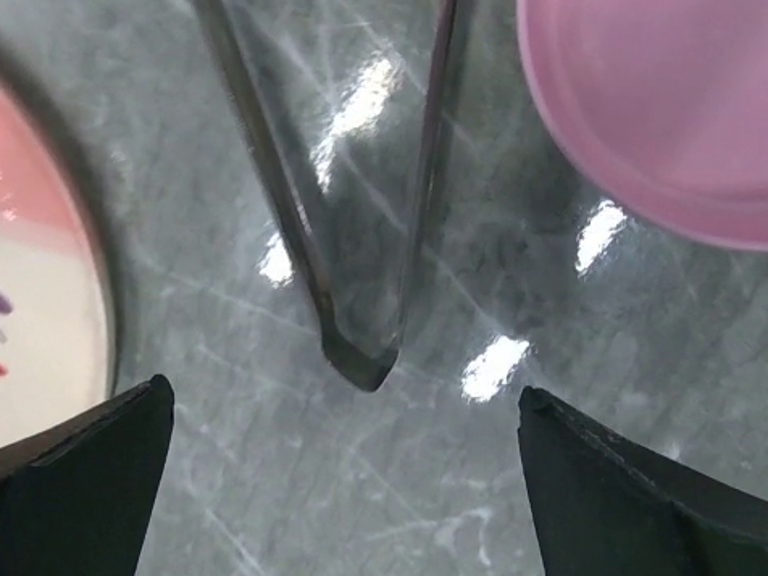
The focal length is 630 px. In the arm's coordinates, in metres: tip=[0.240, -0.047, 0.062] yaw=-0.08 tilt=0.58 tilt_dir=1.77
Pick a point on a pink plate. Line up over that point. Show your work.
Pink plate: at (705, 70)
Going straight down, the gripper lands at: (382, 326)
Error right in the image ≈ 0.080 m
Error up in the image ≈ 0.076 m
Image right, in the arm's axes = (cos(yaw), sin(yaw)) = (cos(-0.08), sin(-0.08)) = (0.997, -0.080)
Image up, in the arm's axes = (-sin(yaw), cos(yaw)) = (0.080, 0.997)
Move = error right × image right + error up × image up = 0.080 × (0.997, -0.080) + 0.076 × (0.080, 0.997) = (0.086, 0.069) m
New position = tip + move = (0.240, -0.047) + (0.086, 0.069) = (0.326, 0.022) m
Length of the move = √(0.086² + 0.069²) = 0.110 m
Lined up to begin with (within 0.02 m)? 0.110 ≥ 0.02, so no
